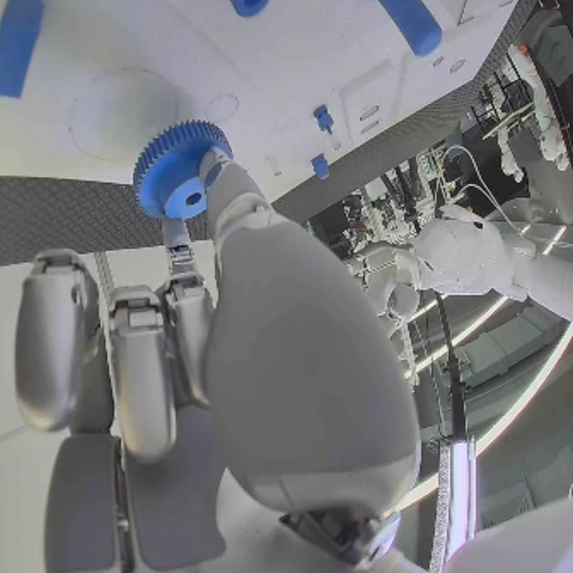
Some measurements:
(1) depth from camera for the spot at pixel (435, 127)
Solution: 410 millimeters
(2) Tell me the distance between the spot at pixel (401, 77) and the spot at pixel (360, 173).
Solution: 340 millimeters
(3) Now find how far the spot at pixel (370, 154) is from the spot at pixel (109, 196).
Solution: 427 millimeters
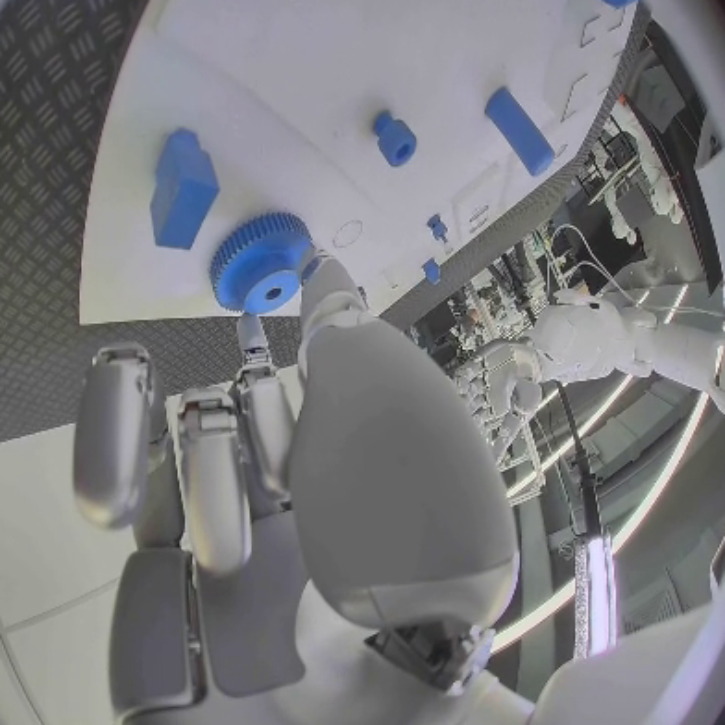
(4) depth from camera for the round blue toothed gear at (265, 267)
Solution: 113 millimeters
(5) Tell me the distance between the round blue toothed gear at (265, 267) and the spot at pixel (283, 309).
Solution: 103 millimeters
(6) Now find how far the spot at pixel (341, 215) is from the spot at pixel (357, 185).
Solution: 21 millimeters
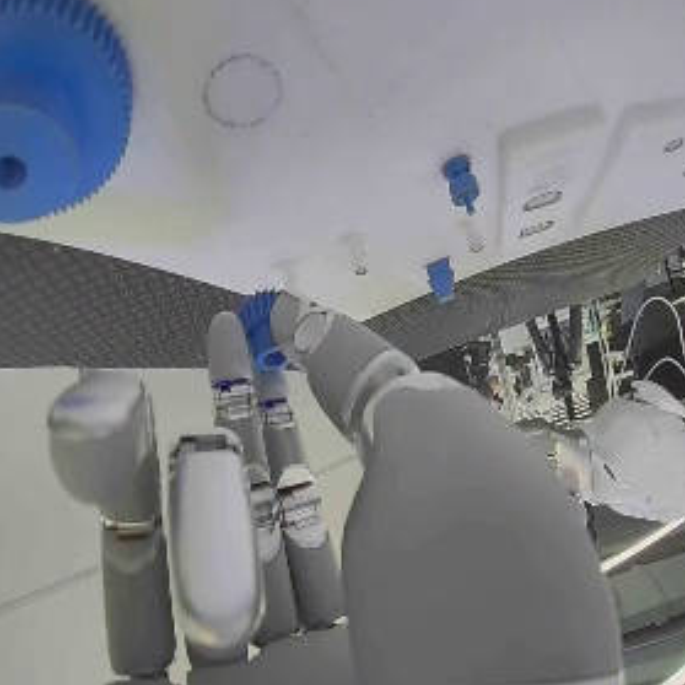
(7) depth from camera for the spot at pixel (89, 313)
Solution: 174 millimeters
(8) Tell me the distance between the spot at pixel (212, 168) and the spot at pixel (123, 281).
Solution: 87 millimeters
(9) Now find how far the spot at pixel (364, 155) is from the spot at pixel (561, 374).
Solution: 744 millimeters
